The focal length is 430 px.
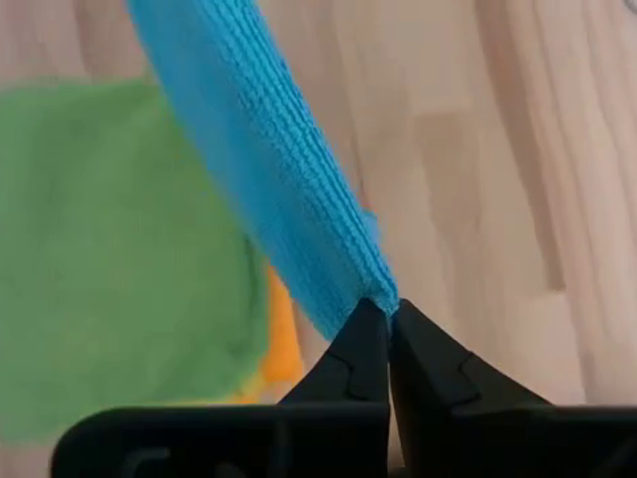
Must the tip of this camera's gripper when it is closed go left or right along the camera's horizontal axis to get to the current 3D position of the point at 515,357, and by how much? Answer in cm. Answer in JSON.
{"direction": "right", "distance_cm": 12.9}

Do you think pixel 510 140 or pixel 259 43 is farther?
pixel 510 140

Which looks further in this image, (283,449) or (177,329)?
(177,329)

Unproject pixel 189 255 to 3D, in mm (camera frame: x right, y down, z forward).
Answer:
(-89, 12, 307)

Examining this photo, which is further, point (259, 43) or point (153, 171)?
point (153, 171)

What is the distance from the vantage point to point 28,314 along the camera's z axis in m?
0.307

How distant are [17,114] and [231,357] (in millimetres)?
227

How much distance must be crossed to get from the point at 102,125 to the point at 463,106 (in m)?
0.264

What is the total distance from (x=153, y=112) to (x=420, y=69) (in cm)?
19.9

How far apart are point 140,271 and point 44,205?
80 mm

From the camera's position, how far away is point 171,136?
31.3cm

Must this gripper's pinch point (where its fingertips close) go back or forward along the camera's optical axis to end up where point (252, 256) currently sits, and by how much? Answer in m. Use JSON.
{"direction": "forward", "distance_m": 0.200}

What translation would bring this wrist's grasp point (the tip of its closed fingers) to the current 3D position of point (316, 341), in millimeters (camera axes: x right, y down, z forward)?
(-20, 55, 203)

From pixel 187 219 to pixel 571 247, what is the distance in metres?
0.287

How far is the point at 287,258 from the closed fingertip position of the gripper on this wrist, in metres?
0.037

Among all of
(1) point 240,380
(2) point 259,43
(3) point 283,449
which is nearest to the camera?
(3) point 283,449

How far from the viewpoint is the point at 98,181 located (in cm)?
31.1

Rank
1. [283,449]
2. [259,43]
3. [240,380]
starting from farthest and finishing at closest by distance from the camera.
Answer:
[240,380]
[259,43]
[283,449]

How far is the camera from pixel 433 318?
0.314 meters

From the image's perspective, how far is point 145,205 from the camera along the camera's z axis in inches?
12.20

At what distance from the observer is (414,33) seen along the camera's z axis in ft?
1.069

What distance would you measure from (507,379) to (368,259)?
0.154 ft

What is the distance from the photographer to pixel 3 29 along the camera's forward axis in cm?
32.2

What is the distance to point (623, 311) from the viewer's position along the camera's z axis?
12.41 inches

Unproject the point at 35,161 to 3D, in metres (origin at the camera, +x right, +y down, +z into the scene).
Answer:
(-0.196, -0.054, 0.314)

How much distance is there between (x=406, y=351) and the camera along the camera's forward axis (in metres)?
0.081

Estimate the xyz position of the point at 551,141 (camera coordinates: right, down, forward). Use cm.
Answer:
(18.3, -7.6, 32.2)
